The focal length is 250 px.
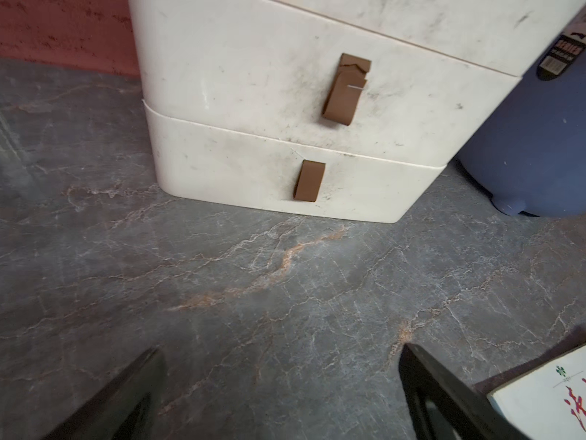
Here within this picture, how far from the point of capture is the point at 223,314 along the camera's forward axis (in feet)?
0.577

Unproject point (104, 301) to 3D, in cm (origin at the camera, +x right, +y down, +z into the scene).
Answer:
(-12.6, 5.1, 15.9)

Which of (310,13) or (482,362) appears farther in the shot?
(482,362)

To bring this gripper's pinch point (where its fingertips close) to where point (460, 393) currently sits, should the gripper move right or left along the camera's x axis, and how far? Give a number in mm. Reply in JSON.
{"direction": "right", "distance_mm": 50}

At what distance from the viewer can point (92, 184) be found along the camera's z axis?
20.8 centimetres

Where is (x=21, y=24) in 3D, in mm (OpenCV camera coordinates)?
(-319, -215, 273)

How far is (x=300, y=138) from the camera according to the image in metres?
0.193

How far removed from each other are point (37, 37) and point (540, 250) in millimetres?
689

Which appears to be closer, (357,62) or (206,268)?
(357,62)

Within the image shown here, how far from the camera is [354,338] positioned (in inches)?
7.61

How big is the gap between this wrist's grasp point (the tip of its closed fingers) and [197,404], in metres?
0.087

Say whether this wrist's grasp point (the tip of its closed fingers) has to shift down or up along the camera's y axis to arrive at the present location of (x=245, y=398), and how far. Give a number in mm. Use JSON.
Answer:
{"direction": "down", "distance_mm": 53}

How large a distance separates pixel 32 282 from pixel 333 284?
0.214 metres

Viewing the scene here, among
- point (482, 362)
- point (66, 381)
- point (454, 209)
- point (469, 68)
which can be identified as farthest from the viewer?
point (454, 209)

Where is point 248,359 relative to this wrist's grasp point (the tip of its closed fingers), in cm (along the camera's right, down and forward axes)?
(-2.6, 3.7, 6.8)

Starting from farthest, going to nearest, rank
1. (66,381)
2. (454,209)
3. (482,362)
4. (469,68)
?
(454,209) → (482,362) → (469,68) → (66,381)

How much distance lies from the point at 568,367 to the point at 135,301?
35.9 cm

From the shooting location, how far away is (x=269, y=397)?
154 mm

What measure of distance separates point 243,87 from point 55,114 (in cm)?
23.4

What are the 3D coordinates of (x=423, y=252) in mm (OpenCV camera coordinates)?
(141, 33, 274)

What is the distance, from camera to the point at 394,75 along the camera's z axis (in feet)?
0.544

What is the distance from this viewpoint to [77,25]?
286mm

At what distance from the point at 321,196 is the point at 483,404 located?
0.187 meters

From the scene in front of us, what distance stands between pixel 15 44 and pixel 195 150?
1.040 feet

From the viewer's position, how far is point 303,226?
0.248 m

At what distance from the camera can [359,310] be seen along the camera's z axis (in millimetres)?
209
